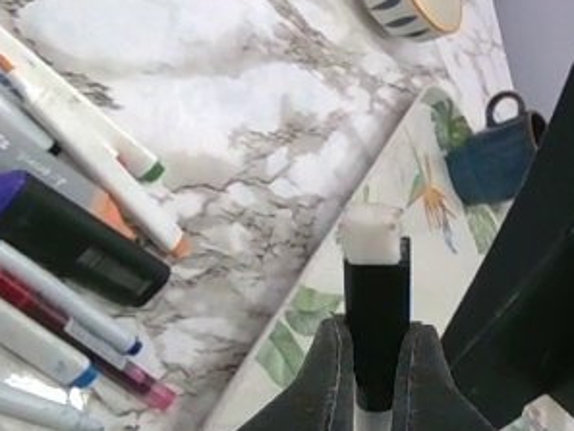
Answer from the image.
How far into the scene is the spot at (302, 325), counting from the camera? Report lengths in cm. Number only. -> 41.8
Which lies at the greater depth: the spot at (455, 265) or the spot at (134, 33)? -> spot at (455, 265)
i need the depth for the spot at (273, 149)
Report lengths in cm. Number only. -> 45.6
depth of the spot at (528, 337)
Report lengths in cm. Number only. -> 17.9
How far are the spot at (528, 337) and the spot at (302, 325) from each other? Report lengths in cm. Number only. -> 24.7
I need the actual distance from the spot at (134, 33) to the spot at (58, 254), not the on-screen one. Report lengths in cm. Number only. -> 13.7
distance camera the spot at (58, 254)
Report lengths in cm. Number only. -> 30.9
